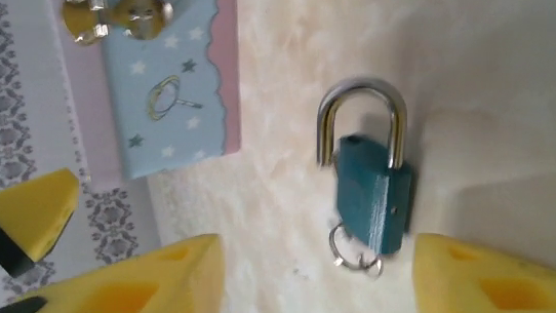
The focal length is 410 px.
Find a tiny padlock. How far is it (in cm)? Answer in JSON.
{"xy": [372, 171], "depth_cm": 10.2}
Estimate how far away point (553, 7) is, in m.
0.066
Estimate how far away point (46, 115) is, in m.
0.730
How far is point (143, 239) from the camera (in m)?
0.744
